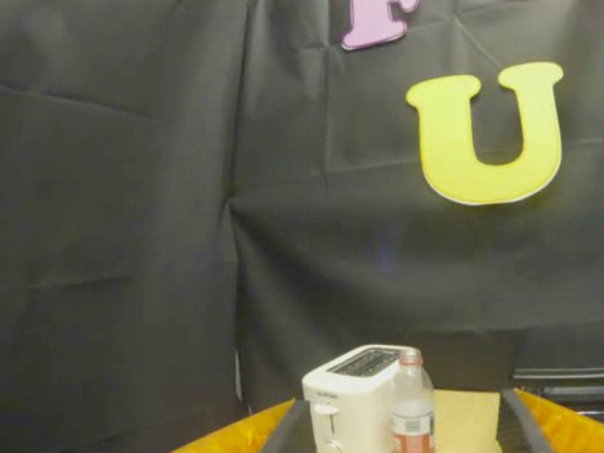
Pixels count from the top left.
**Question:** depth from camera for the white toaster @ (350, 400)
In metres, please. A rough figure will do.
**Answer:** It's 0.55 m away.

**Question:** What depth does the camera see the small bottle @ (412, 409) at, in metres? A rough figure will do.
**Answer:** 0.52 m or so.

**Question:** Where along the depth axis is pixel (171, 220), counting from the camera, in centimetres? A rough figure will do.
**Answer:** I'd say 94 cm.

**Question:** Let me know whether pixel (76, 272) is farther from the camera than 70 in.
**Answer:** Nope.

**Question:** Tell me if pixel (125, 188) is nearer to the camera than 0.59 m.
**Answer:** Nope.

